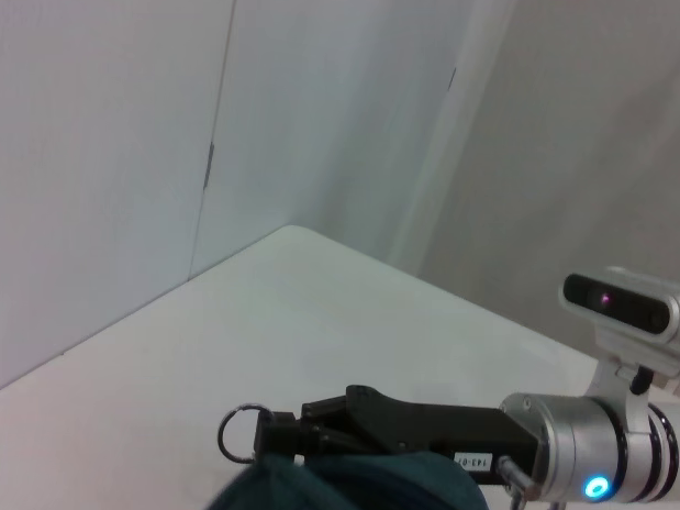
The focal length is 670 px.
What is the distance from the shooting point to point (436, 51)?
1.010 m

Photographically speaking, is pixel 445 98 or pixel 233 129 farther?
pixel 445 98

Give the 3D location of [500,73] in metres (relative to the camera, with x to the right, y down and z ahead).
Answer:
(0.323, -0.367, 1.361)

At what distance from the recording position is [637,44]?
126.8 cm

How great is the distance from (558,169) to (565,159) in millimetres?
23

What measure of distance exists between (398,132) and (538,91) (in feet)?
1.526

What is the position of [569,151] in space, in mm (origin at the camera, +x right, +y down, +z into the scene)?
(462, -210, 1362)

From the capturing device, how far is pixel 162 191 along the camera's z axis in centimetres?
55.0

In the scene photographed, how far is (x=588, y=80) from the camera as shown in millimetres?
1312

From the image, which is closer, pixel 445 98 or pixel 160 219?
pixel 160 219

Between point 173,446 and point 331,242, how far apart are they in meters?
0.395

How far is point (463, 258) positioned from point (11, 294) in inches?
46.26

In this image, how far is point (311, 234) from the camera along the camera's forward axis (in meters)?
0.836

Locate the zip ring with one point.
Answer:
(243, 432)

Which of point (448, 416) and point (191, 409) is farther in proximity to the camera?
point (191, 409)

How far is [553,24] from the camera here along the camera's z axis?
51.30 inches

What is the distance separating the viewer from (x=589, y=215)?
138.6 centimetres

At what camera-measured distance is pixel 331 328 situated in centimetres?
67.8
